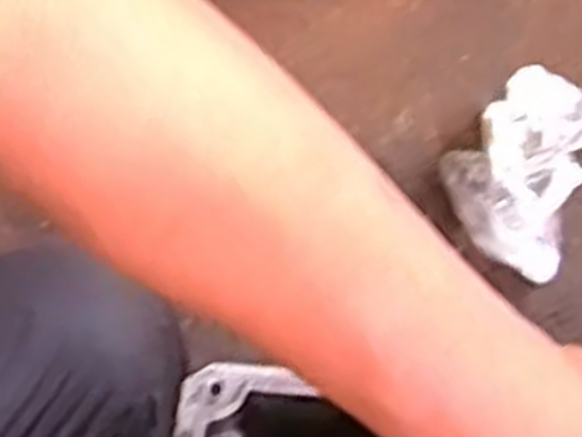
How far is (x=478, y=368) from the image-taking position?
1.075 ft

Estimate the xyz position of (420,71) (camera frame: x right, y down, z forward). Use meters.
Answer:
(0.133, -0.151, 1.148)

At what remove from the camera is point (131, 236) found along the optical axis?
0.888 feet

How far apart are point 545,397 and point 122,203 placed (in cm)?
15.5

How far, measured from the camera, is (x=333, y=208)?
291 millimetres

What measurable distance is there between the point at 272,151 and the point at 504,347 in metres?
0.107

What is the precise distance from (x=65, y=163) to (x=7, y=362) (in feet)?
0.966

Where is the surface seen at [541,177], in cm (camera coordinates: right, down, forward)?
(24.3, -4.0, 109.6)

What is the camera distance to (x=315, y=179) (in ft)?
0.945

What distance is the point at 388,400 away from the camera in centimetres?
31.8

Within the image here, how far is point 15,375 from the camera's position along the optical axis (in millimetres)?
525

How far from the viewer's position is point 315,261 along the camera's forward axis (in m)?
0.287

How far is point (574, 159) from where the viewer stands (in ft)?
3.778

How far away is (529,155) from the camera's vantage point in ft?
3.523

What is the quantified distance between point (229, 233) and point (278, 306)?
0.028 m

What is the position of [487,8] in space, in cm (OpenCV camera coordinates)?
(21.0, -22.3, 118.9)

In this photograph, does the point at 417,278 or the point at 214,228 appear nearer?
the point at 214,228

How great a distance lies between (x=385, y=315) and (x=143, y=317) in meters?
0.264

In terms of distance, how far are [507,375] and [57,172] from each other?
15.4 cm
